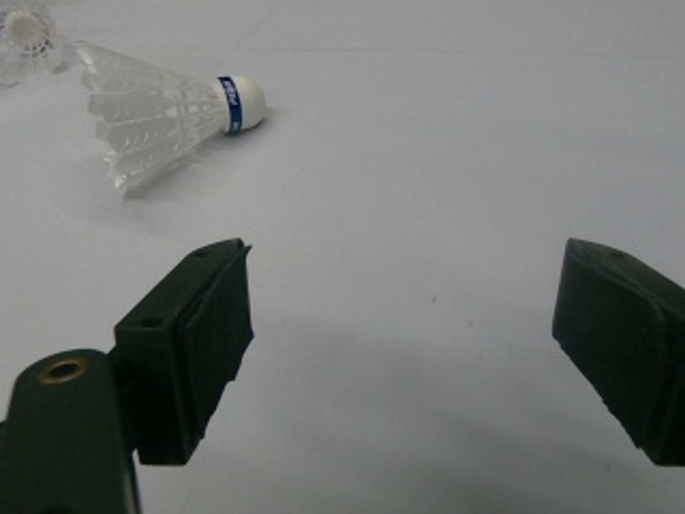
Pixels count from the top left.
Query: I want the depth gap: how far behind pixel x=294, y=461 is pixel x=123, y=157? Roughly is fine.
Result: 8 cm behind.
